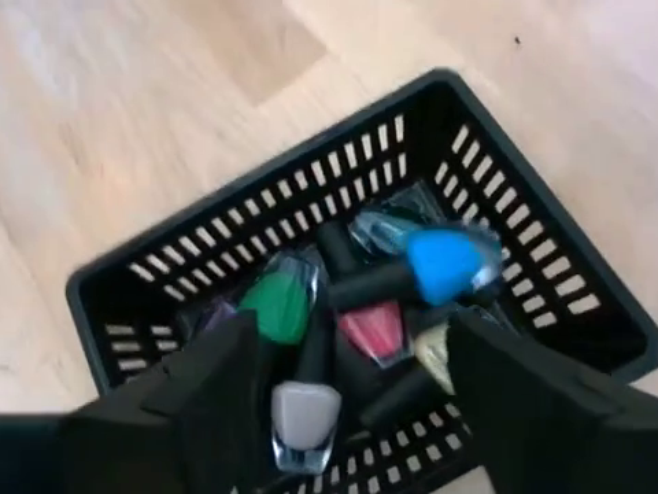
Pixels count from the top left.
How far off is the grey bottle seen at x=305, y=410 from whoever took this picture (cm)?
about 16.3 centimetres
How far do you reckon the grey bottle seen at x=305, y=410 is from the black tray seen at x=209, y=275 (cm)?
about 6.4 centimetres
Which is closer to the camera if you compare the surface at x=243, y=434 and the black tray seen at x=209, y=275?
the surface at x=243, y=434
So which is further, the surface at x=581, y=147 or the surface at x=416, y=354?
the surface at x=581, y=147
I'd like to know the distance between the surface at x=581, y=147 and the surface at x=465, y=295. (Unit: cm)
about 9.1 centimetres
